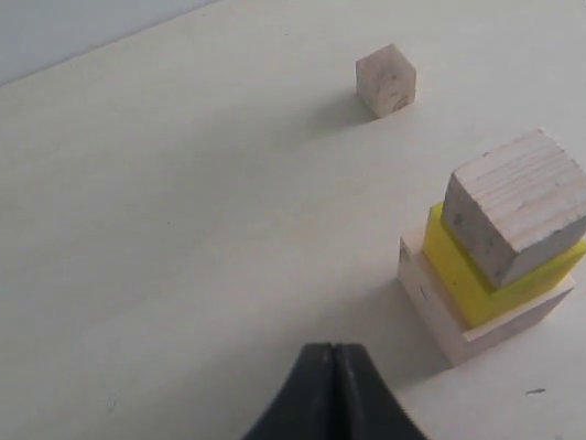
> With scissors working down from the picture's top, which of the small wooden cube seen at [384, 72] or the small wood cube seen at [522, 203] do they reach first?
the small wooden cube
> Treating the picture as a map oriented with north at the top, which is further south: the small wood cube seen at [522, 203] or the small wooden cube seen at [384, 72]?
the small wood cube
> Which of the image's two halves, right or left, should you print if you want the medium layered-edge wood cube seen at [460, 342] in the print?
right
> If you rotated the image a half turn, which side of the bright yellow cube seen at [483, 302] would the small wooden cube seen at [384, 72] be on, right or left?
right
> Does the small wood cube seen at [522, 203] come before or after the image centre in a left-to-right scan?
after
